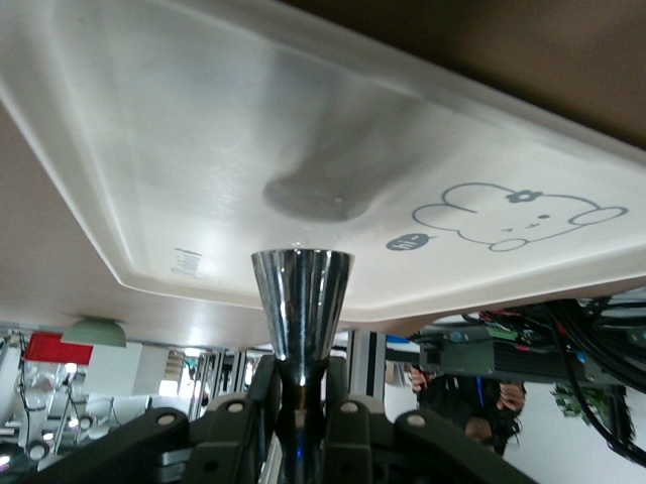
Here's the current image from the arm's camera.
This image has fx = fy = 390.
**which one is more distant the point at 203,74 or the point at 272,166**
The farther one is the point at 272,166.

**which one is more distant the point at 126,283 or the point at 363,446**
The farther one is the point at 126,283.

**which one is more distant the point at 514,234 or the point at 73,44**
The farther one is the point at 514,234.

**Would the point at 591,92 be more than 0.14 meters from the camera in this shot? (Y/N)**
N.

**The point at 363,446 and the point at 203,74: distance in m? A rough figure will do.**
Just about 0.09 meters.

